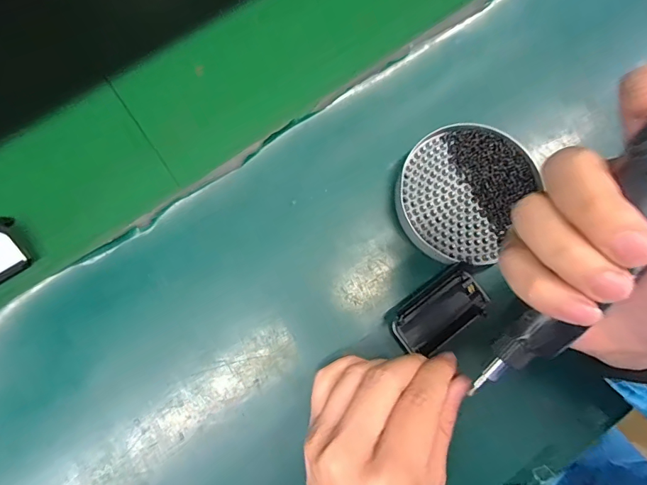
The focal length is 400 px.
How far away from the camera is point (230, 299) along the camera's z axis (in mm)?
314

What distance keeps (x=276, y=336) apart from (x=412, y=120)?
0.708ft

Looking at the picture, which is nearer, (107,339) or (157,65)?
(107,339)

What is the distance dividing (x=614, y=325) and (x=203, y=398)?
0.263m

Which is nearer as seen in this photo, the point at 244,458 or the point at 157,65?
the point at 244,458

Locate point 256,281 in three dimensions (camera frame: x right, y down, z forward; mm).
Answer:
(-54, 31, 319)

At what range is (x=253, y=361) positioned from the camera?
1.005 feet

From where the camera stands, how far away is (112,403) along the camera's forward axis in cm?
29.3

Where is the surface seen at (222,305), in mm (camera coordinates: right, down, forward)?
(-80, 50, 313)

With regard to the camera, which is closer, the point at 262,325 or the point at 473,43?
the point at 262,325

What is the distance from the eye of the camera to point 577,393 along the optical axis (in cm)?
31.6

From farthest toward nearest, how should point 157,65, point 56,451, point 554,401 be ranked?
point 157,65
point 554,401
point 56,451

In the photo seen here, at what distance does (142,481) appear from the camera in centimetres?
28.5

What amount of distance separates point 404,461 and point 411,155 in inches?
8.96

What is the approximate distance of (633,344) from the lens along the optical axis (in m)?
0.199

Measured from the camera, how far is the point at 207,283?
314mm

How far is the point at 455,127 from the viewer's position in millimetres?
336

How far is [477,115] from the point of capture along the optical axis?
0.369 m

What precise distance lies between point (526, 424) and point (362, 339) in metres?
0.143

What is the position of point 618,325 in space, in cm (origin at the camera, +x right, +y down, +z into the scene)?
(14.2, 4.0, 19.9)

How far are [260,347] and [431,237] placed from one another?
160 mm

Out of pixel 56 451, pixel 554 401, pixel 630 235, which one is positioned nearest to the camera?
pixel 630 235

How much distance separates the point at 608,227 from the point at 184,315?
0.272 meters
